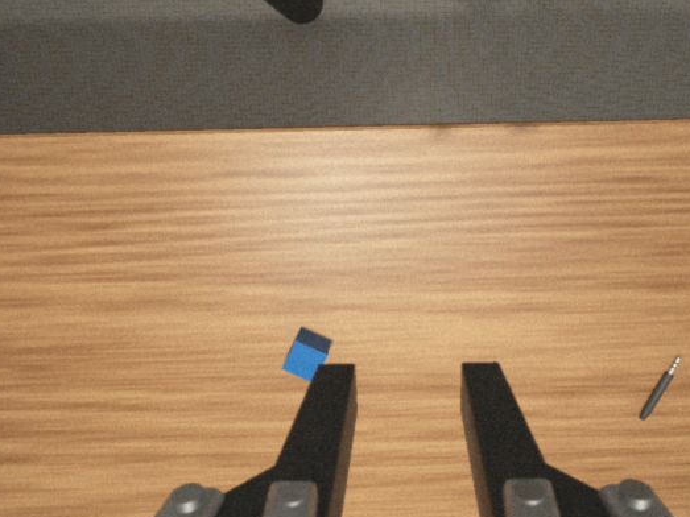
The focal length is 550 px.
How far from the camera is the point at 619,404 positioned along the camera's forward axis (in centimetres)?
38.2

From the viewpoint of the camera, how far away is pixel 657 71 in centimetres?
109.5

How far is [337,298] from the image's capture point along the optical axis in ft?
1.224

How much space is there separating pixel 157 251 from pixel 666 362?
0.357 metres

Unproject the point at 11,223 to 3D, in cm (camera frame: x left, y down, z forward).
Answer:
(20.9, -2.2, 37.3)

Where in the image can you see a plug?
(658, 391)

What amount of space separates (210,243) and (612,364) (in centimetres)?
28.8

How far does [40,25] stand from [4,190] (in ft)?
3.193

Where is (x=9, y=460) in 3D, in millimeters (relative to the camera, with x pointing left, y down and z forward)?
(242, 148, 425)

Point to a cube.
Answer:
(306, 354)

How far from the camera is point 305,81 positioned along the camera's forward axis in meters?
1.153

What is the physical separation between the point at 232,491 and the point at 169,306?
0.313m

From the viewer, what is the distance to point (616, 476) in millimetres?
399

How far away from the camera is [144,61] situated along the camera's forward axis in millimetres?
1166

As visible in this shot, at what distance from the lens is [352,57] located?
1133 mm

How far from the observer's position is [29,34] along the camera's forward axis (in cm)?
116.8
